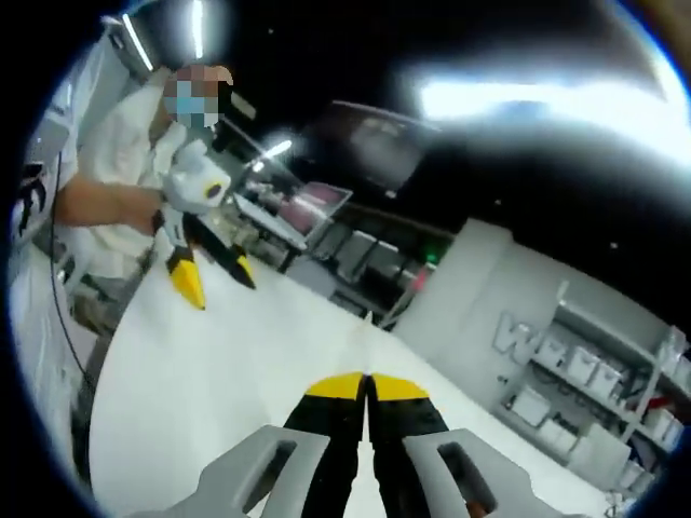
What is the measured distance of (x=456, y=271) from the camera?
275.1 cm

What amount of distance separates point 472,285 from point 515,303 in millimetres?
607

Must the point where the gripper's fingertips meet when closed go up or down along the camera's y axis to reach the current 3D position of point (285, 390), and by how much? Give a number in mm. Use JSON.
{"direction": "down", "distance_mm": 97}

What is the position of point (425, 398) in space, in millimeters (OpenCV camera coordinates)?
(28, 54, 82)

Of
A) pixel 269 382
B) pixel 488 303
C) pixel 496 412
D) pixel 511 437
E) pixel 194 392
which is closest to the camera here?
pixel 194 392

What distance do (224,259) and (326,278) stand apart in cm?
217.5

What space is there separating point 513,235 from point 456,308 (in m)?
1.28

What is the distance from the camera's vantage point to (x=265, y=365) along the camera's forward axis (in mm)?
266

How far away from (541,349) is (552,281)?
0.96 metres

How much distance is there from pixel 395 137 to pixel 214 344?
820 millimetres

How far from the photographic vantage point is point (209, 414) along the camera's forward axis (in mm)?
133

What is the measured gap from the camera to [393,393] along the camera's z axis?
8.8 centimetres

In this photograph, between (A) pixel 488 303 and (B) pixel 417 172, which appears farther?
(A) pixel 488 303

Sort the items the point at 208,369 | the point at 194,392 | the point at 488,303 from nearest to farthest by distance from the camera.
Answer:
the point at 194,392 → the point at 208,369 → the point at 488,303

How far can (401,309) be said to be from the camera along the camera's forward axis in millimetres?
2862

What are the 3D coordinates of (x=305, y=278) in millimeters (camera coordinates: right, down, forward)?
(-629, 118, 2598)

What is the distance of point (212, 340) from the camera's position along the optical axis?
0.23 m

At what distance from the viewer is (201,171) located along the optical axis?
0.20 meters

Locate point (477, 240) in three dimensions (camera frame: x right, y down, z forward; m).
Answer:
(1.591, -0.386, 2.775)

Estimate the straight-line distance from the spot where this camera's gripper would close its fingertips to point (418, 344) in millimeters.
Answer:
2682

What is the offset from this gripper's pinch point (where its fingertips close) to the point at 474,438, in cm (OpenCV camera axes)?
(2.5, -0.1, -7.7)

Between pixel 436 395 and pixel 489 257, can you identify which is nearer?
pixel 436 395

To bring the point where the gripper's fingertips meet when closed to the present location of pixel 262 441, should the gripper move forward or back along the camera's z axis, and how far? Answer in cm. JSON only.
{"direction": "back", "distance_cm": 7.8}

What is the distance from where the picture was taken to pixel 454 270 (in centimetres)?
276.5

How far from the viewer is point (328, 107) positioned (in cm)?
87.2

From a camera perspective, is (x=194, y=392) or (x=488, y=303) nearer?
(x=194, y=392)

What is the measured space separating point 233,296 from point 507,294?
9.206 feet
